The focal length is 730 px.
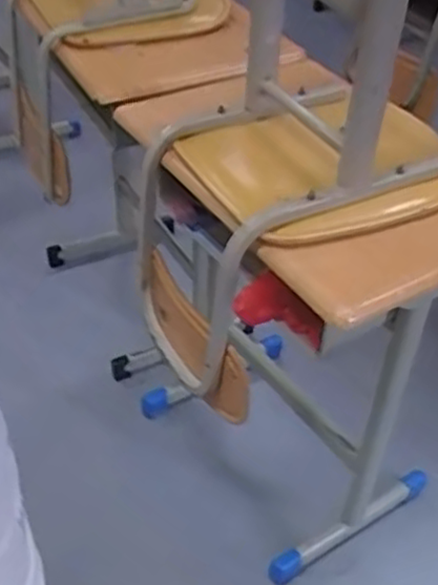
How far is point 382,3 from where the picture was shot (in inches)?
32.72

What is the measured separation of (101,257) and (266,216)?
1.173 m

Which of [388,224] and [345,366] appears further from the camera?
[345,366]

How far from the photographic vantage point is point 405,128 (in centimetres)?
109.5

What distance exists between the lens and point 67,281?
6.842 ft

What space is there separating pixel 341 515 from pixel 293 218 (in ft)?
2.393

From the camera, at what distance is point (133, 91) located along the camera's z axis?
4.348 ft

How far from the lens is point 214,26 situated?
57.36 inches

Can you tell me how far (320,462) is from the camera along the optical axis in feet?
4.835

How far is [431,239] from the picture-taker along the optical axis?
3.148 ft

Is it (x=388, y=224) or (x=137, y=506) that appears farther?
(x=137, y=506)

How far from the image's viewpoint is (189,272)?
5.588ft

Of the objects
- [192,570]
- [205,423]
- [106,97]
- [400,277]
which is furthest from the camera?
[205,423]

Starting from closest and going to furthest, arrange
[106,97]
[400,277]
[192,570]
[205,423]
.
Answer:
1. [400,277]
2. [106,97]
3. [192,570]
4. [205,423]

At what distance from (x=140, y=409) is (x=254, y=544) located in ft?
1.445

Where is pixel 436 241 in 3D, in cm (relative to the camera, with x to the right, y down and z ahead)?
(28.6, -6.7, 95.6)

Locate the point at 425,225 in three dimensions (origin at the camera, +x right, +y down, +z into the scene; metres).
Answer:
(0.278, -0.090, 0.981)

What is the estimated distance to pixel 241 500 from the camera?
61.67 inches

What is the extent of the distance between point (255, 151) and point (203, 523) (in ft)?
2.765

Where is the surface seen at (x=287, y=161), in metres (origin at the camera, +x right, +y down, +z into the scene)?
(0.100, -0.190, 1.068)

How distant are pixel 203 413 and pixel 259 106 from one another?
81.2 cm

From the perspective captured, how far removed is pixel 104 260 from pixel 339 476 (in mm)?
956
